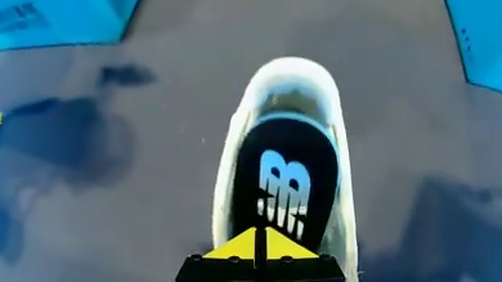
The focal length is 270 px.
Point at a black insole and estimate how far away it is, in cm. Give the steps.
Pixel: (285, 189)
Endpoints: (236, 171), (335, 191)
Apparent size = √((335 - 236)² + (191 - 171)²) = 101 px
Real size ≈ 5.4 cm
Distance = focal length · real size / apparent size = 270 · 5.4 / 101 = 14.4 cm
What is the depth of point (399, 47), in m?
0.27
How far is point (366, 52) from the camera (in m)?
0.26
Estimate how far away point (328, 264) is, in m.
0.08
